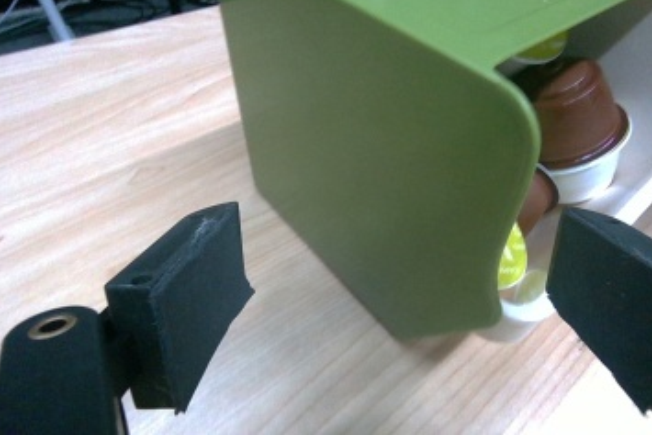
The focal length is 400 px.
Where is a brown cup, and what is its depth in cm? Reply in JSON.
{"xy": [583, 120], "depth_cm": 16.0}
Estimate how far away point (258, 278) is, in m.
0.192
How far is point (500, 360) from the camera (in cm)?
17.2
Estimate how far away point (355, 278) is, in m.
0.176
